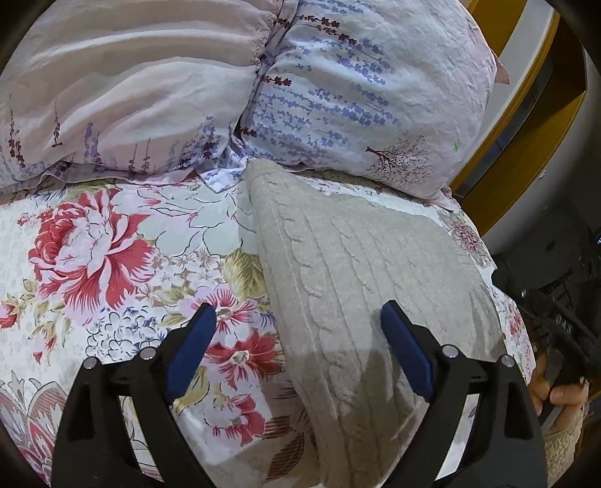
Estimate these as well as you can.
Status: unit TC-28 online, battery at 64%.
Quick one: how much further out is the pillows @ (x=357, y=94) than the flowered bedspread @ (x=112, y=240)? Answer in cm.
about 7.8 centimetres

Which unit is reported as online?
The unit reported as online is TC-28.

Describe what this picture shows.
A gripper with two dark fingers is over a bed with flowered bedding and pillows, where a light grey cable-knit item lies, and a hand holds a black device at the right.

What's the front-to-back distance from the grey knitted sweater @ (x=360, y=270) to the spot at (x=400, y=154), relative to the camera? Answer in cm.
about 14.4 centimetres

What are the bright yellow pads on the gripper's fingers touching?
The pads are blue, not yellow.

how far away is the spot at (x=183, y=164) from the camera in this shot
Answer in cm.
about 18.1 centimetres

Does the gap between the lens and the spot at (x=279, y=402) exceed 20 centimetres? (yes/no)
no

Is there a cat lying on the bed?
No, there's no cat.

